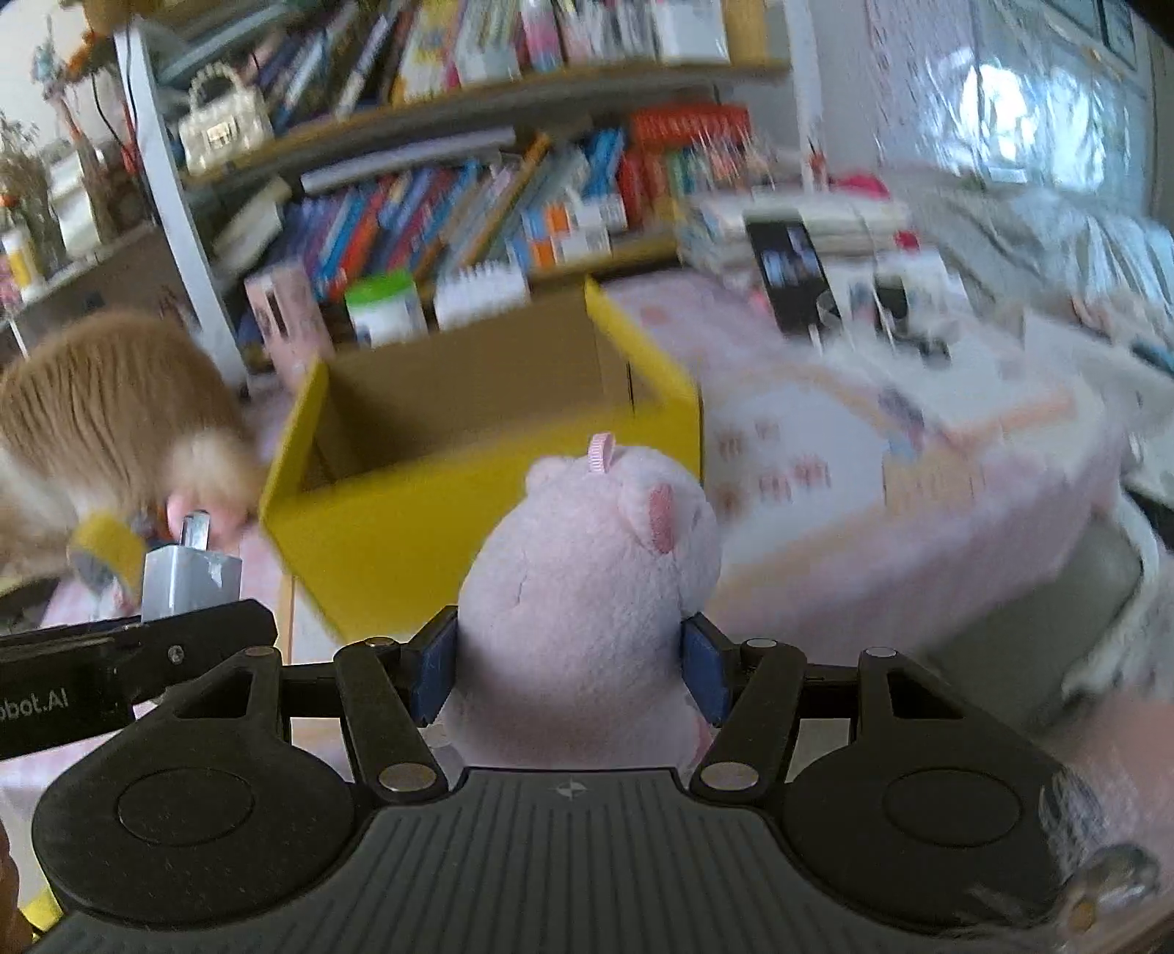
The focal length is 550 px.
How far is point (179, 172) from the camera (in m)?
0.516
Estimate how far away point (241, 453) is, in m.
0.410
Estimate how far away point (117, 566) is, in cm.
35.0
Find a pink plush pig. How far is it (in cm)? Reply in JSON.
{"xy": [588, 588], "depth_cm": 10.9}
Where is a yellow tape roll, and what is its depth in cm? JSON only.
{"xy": [110, 555], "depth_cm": 34.7}
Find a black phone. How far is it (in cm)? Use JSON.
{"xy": [797, 276], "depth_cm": 55.0}
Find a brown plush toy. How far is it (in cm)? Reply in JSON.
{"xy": [110, 412], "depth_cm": 41.1}
